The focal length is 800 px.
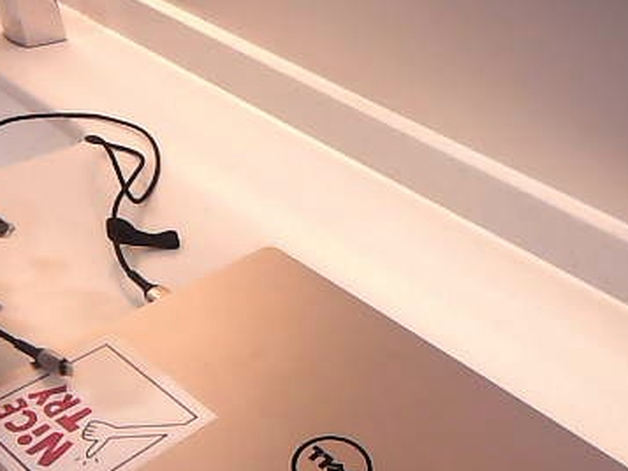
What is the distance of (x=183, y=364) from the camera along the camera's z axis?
446 mm

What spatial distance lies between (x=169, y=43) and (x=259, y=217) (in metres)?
0.297

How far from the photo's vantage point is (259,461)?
0.394 meters

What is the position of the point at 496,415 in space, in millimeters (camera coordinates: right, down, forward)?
(101, 99, 430)

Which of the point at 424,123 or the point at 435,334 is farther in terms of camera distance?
the point at 424,123

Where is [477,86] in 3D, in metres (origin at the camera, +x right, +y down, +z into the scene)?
(0.124, -0.112, 0.602)

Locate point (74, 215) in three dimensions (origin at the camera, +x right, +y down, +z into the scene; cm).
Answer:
(-17.2, -1.4, 59.9)

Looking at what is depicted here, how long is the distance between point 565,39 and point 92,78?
45.9cm

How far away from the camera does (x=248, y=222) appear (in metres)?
0.609

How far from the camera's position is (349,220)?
623 mm

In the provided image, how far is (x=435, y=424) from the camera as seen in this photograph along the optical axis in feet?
1.384

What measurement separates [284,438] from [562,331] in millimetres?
224

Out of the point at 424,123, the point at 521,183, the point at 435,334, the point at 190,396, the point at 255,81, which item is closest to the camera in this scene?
the point at 190,396

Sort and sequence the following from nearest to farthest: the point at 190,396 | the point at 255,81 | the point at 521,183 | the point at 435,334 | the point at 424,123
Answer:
1. the point at 190,396
2. the point at 435,334
3. the point at 521,183
4. the point at 424,123
5. the point at 255,81

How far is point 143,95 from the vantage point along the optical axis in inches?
30.37

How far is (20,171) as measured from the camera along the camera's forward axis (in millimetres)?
642

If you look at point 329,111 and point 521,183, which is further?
point 329,111

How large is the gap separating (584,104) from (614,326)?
0.155 meters

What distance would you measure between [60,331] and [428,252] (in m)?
0.262

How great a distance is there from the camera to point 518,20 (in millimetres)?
558

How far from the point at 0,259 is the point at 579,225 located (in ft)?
1.303

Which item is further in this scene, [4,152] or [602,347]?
[4,152]

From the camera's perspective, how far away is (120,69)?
81.6 centimetres
